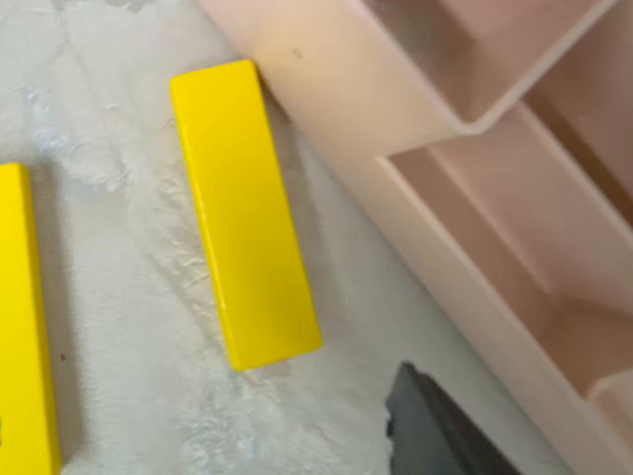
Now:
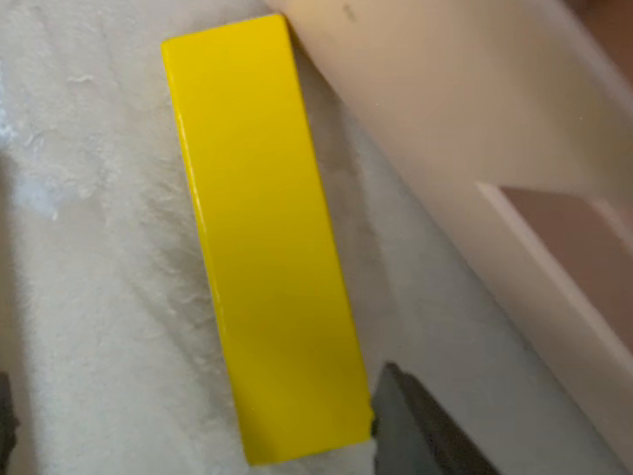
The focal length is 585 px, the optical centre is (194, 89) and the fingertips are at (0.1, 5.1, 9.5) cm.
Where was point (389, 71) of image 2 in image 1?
[322, 93]
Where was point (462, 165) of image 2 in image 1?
[366, 147]
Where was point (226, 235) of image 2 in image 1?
[215, 210]
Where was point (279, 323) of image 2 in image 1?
[252, 271]
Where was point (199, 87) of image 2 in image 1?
[195, 108]
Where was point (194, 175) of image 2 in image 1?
[192, 169]
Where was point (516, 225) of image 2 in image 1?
[400, 182]
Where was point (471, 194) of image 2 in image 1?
[373, 167]
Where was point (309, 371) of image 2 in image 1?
[273, 304]
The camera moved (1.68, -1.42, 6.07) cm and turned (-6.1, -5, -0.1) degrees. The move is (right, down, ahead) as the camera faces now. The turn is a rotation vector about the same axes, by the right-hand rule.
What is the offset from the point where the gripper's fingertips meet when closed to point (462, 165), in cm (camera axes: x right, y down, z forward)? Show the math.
Match in image 1: (366, 147)
Lens distortion: small
With the camera's turn undone = (366, 147) rotated by (6.1, 5, 0.1) degrees = (422, 86)
Parallax in y = 86 - 165 = -79 px
Pixels from centre = 86 - 89 = -3 px
Depth = (focal length · move down - pixels from centre · move ahead) / parallax = (585 · (-1.42) - (-3) · 6.07) / (-79) = (-830.7 - (-18.21)) / (-79) = -812.49 / (-79) = 10.3 cm
Right of the camera = (x - centre x) · depth / focal length = (462 - 194) · 10.3 / 585 = 4.7 cm
Down from the camera = (y - centre y) · depth / focal length = (165 - 89) · 10.3 / 585 = 1.3 cm
From the fingertips = (right, down, depth) - fingertips = (4.7, 1.3, 10.3) - (0.1, 5.1, 9.5) = (4.6, -3.8, 0.8) cm
Would the fingertips close on that exact spot? no
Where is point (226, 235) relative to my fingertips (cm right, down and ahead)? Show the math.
Match in image 1: (215, 210)
Lens distortion: small
With the camera's turn undone = (215, 210) rotated by (6.1, 5, 0.1) degrees = (266, 147)
Parallax in y = 147 - 235 = -88 px
Pixels from centre = 147 - 89 = 58 px
Depth = (focal length · move down - pixels from centre · move ahead) / parallax = (585 · (-1.42) - 58 · 6.07) / (-88) = (-830.7 - 352.06) / (-88) = -1182.76 / (-88) = 13.4 cm
Right of the camera ≈ 0.7 cm
Down from the camera ≈ 3.1 cm
From the fingertips = (right, down, depth) - fingertips = (0.7, 3.1, 13.4) - (0.1, 5.1, 9.5) = (0.6, -2.0, 3.9) cm
Would the fingertips close on that exact spot? no
